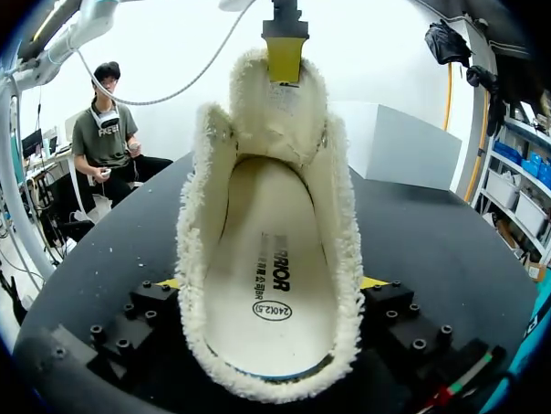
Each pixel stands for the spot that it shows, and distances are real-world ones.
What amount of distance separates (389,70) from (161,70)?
1.983 metres

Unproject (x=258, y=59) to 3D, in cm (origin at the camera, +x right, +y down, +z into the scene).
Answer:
(-0.8, -7.3, 7.4)

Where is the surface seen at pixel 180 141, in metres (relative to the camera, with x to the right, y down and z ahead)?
(-0.841, -0.581, 1.481)

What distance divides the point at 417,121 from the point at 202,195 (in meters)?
0.385

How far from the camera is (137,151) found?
979 mm

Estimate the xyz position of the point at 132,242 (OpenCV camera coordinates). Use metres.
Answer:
(-0.129, 0.032, 0.137)

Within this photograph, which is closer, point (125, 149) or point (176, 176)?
point (176, 176)

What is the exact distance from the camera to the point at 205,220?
87mm

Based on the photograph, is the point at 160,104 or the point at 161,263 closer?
the point at 161,263

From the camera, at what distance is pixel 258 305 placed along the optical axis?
0.256ft

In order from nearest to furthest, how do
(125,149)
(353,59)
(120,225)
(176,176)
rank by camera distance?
(120,225) → (176,176) → (125,149) → (353,59)

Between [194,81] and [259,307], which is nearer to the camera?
[259,307]

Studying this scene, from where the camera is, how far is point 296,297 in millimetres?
85

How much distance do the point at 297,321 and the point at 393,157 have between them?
344mm

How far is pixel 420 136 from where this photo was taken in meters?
0.278

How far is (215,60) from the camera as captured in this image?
1.156 meters

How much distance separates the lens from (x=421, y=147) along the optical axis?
0.290 meters

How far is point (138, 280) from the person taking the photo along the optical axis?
0.105 metres

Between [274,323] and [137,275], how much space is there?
0.108m

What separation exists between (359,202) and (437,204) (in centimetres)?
19.1

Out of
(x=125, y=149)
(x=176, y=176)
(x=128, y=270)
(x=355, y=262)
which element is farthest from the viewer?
(x=125, y=149)

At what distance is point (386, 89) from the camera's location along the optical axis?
120.7cm

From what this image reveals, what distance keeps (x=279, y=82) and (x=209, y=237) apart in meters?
0.089
